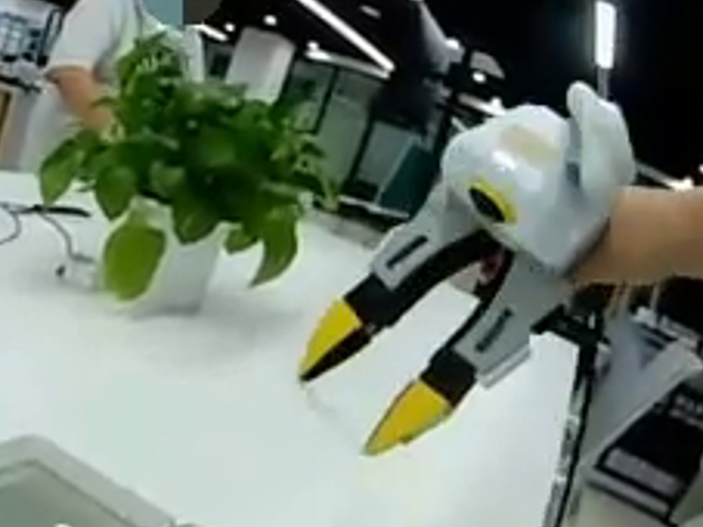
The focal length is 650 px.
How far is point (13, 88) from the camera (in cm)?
422.7
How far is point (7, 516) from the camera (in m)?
0.315
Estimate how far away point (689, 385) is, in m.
2.498
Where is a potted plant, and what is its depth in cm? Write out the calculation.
Position in the image: (199, 172)
Edge pixels: (109, 290), (253, 100)
Apparent size = √((253 − 109)² + (290 − 100)²) = 238 px
True size ≈ 27.0 cm
Depth = focal length × true size / apparent size = 650 × 27.0 / 238 = 73.7 cm
